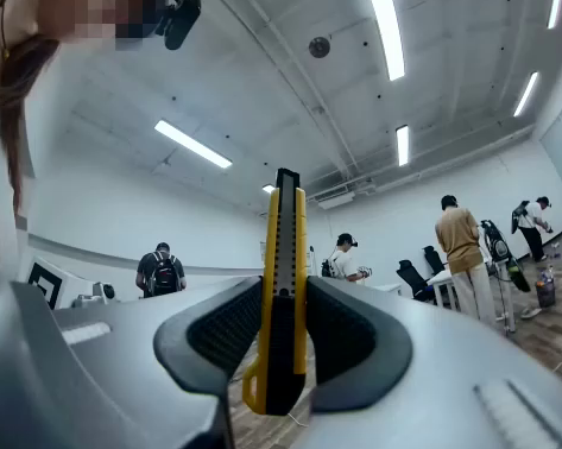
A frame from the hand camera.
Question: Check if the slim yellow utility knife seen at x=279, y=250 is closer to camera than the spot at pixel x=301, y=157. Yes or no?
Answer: yes

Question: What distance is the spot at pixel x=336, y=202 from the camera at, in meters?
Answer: about 3.963m

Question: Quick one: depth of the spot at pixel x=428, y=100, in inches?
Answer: about 80.7in

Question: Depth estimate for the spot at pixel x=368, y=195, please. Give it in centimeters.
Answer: about 386.7cm

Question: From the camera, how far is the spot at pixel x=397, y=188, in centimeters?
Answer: about 347.5cm

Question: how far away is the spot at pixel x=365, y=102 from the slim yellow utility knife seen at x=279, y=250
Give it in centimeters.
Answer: about 304.8cm

